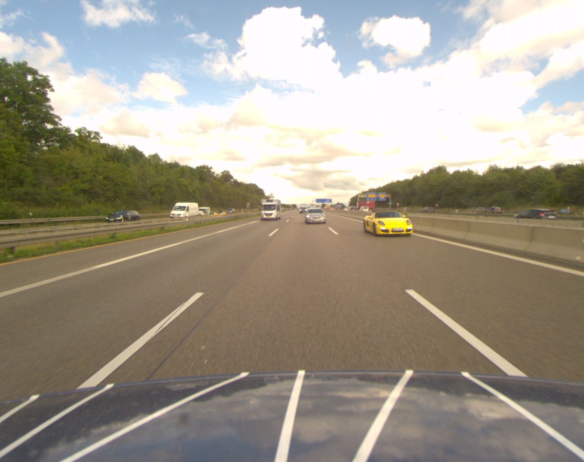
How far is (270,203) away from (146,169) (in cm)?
3053

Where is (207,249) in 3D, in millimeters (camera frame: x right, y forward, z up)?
(-3456, 13359, -735)

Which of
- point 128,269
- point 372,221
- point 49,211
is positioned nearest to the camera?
point 128,269

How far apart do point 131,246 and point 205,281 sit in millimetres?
9984

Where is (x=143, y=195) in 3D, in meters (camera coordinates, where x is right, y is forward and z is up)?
(-25.90, 56.28, 6.34)

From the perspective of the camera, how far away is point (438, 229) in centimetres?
1534

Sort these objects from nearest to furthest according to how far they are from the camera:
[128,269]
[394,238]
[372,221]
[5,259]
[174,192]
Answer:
[128,269] < [5,259] < [394,238] < [372,221] < [174,192]

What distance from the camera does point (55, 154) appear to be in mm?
37812

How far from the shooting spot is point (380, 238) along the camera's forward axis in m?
15.2

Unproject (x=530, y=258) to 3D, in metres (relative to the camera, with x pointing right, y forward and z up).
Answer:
(6.69, 8.77, -0.75)

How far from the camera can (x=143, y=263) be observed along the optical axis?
10397mm

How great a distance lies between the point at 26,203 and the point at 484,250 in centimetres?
3747

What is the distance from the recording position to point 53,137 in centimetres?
4195

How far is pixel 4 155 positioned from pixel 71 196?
24.9 feet

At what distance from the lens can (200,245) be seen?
14970 millimetres

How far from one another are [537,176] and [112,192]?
260 ft

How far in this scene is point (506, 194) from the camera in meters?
73.7

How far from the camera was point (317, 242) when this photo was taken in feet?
48.2

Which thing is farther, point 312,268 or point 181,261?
point 181,261

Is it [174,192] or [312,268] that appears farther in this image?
[174,192]

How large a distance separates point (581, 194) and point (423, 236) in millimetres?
58187

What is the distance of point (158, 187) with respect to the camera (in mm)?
58718

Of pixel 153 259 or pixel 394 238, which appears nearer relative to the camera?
pixel 153 259
